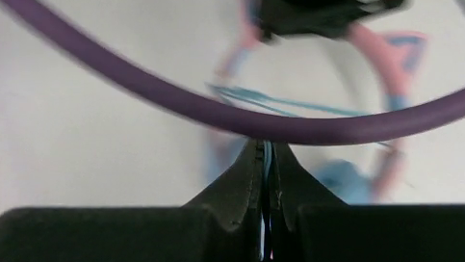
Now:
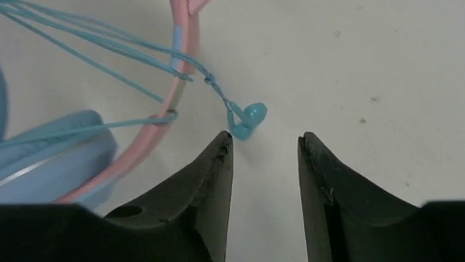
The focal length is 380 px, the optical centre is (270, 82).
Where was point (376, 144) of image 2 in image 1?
hidden
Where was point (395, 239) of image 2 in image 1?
on the gripper
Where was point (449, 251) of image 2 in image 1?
on the gripper
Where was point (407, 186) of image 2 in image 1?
out of view
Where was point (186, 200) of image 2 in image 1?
on the gripper
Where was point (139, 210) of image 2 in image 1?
on the gripper
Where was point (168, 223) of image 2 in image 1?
on the gripper
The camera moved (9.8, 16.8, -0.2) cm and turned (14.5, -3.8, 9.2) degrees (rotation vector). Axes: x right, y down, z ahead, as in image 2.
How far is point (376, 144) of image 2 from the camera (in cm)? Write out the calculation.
In image 1: hidden, so can't triangulate
Estimated depth ≈ 35.3 cm
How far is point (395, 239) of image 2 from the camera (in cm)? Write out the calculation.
In image 1: it moves with the camera, so can't triangulate
Estimated depth ≈ 4.5 cm
